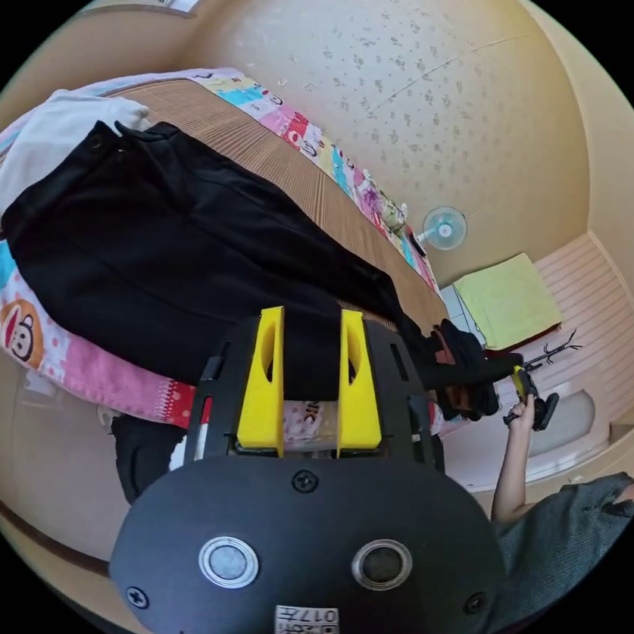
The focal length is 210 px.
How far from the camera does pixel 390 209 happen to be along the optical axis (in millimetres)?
1370

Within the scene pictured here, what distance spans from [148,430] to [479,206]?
2779 millimetres

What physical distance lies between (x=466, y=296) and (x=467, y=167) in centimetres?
156.0

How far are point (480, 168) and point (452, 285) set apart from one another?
1568 mm

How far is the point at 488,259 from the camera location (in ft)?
7.25

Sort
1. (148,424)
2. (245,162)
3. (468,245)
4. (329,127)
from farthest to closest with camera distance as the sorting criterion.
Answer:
(468,245), (329,127), (245,162), (148,424)

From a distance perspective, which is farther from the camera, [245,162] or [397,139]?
[397,139]

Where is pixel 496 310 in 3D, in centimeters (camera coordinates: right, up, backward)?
(218.4, 8.1, -205.1)

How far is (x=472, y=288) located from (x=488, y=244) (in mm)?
612

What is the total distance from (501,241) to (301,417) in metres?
3.03

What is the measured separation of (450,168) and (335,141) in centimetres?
108.3

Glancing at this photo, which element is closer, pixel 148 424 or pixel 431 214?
pixel 148 424

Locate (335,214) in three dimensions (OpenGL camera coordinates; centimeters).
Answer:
(7.2, 40.5, -78.9)

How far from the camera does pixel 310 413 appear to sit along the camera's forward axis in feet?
1.21

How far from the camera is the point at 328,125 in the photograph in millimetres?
1296

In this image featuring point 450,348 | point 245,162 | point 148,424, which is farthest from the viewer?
point 450,348

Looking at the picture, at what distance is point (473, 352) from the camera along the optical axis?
0.92 meters

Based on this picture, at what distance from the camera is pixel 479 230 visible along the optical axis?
1.92 m

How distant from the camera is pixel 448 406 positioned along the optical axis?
826mm

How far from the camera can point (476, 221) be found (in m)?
1.84

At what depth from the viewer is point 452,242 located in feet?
5.54

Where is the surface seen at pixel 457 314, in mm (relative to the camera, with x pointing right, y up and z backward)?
(1789, 28, -2366)

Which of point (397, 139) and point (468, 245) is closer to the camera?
point (397, 139)
